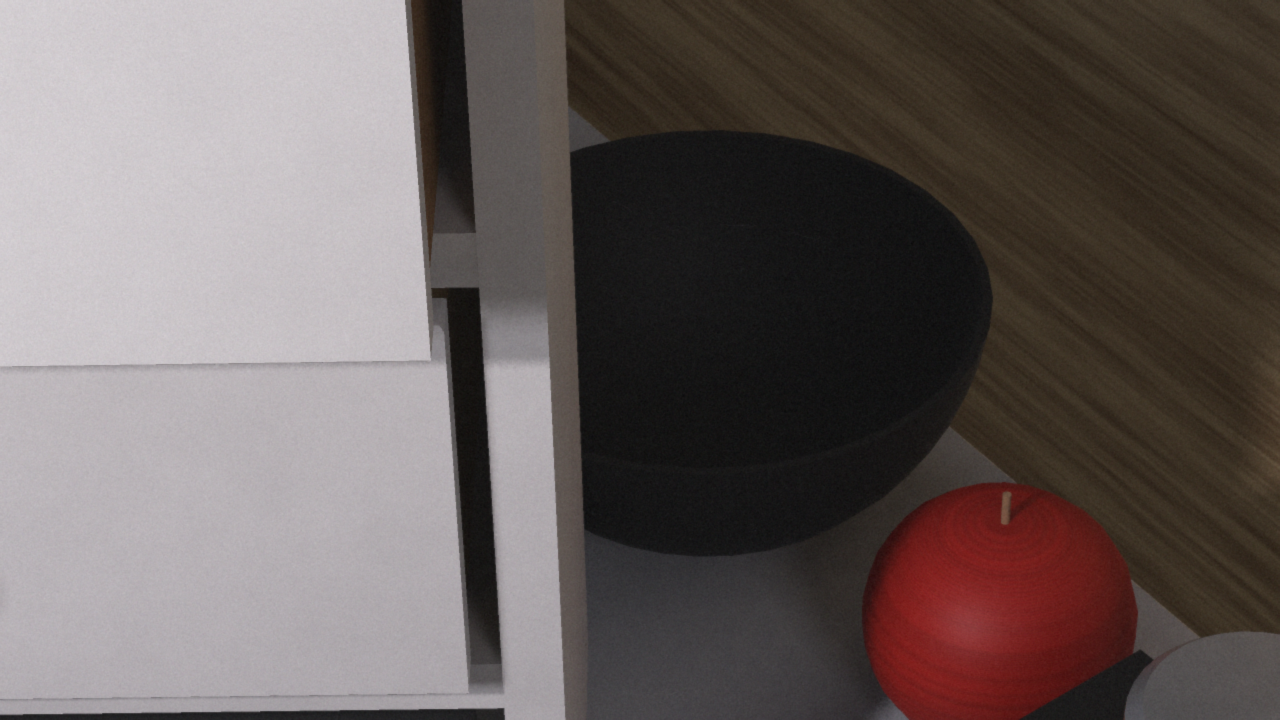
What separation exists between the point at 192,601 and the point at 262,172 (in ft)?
0.501

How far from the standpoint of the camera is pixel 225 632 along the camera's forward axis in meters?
0.782

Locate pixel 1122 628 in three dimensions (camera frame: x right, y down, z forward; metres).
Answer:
(0.137, 0.076, 0.948)

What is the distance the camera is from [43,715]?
2.779 feet

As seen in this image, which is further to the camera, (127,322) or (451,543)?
(451,543)

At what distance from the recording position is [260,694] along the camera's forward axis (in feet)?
2.606

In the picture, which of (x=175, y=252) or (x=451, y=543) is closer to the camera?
(x=175, y=252)

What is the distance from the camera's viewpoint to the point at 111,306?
67.9 centimetres

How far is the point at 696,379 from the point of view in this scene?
3.641 ft

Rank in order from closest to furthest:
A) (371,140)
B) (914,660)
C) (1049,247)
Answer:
(371,140) < (914,660) < (1049,247)

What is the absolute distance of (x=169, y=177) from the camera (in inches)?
25.95

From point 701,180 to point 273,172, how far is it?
1.522 feet

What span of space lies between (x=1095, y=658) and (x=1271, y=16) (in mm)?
281

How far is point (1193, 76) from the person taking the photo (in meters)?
1.168

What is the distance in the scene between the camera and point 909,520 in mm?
965

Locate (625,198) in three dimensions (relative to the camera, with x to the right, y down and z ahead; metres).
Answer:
(-0.005, -0.054, 1.110)

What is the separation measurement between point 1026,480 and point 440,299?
0.661m
